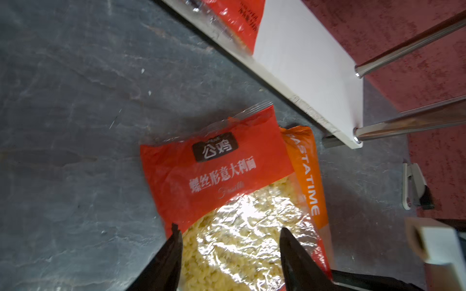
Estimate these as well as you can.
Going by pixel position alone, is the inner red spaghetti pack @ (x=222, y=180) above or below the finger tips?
above
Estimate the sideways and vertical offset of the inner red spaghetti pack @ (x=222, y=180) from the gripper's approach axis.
left by 0.008 metres and down by 0.023 metres
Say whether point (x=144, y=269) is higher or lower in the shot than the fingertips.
lower
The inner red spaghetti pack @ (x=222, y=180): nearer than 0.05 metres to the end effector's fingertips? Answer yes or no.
no
